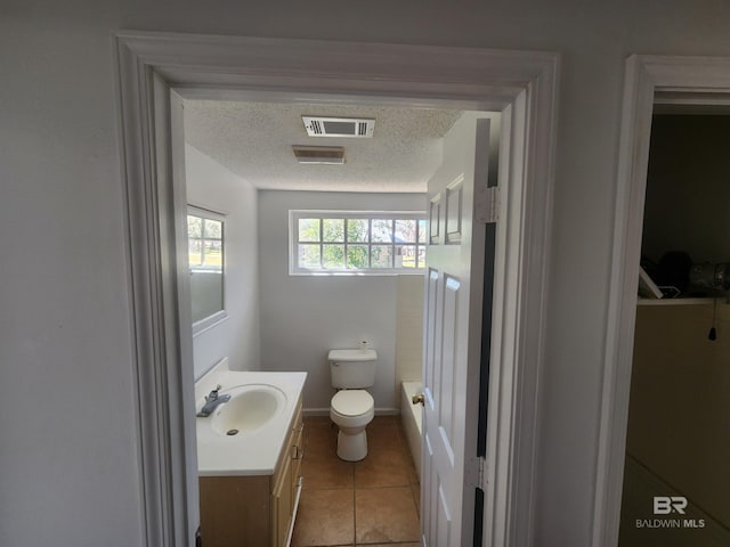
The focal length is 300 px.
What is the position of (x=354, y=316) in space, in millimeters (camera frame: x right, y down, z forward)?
(-105, 414, 2877)

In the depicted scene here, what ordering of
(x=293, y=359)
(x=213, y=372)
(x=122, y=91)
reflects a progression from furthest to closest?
(x=293, y=359)
(x=213, y=372)
(x=122, y=91)

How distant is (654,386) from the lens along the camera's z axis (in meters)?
1.05

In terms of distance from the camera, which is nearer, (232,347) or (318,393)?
(232,347)

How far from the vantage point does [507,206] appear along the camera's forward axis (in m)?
0.67

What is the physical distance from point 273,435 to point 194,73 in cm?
140

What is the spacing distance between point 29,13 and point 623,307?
1.29 meters

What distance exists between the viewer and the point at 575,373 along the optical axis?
2.16 feet

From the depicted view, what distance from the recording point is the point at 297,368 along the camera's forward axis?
2.87m

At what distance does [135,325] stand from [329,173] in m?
1.73

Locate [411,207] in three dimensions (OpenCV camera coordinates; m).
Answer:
(0.44, -0.63, 2.85)

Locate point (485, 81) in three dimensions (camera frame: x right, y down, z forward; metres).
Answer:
(0.24, -0.39, 0.60)

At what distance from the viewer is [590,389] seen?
2.17 ft

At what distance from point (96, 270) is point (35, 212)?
0.15 metres

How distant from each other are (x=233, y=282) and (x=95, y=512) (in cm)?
165

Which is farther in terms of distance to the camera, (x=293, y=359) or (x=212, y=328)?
(x=293, y=359)

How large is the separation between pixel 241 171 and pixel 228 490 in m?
1.84

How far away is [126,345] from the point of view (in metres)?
0.61

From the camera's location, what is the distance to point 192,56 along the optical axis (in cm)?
56

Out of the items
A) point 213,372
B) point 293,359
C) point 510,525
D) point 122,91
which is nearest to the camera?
point 122,91

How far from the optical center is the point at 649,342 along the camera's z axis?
3.46 ft

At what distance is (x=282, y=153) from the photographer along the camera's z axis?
5.38 ft

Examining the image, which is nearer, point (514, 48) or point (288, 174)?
point (514, 48)
